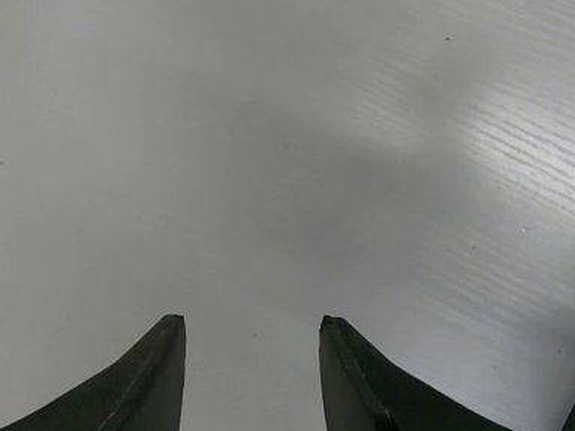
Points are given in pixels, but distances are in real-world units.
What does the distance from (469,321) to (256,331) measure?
0.115m

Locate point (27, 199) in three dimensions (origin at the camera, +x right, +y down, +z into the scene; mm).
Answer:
(-159, -10, 354)

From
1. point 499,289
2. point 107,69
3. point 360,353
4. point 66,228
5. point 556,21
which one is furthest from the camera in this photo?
point 66,228

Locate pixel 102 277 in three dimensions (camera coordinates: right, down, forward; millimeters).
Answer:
(-112, 38, 351)

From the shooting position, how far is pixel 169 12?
12.30 inches

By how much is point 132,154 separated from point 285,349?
140mm

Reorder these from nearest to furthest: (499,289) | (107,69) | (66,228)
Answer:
(499,289) < (107,69) < (66,228)

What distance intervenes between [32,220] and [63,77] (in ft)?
0.295

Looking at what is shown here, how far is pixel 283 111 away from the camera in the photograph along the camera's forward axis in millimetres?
308

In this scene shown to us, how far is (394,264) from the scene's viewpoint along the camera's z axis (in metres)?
0.309

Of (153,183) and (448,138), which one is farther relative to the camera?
(153,183)

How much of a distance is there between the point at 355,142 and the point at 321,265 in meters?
0.068

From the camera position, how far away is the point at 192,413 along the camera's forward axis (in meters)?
0.354

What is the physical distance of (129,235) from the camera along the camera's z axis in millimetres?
342

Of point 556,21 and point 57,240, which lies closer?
point 556,21

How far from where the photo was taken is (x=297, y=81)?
0.997 ft

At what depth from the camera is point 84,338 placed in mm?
362

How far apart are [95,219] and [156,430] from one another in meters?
0.261

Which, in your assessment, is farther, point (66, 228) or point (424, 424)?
point (66, 228)

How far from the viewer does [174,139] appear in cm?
32.5

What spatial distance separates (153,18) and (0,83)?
0.105 metres

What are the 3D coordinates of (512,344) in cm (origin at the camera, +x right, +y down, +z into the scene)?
(11.5, 6.6, 30.2)

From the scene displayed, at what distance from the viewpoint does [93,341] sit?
0.361 meters
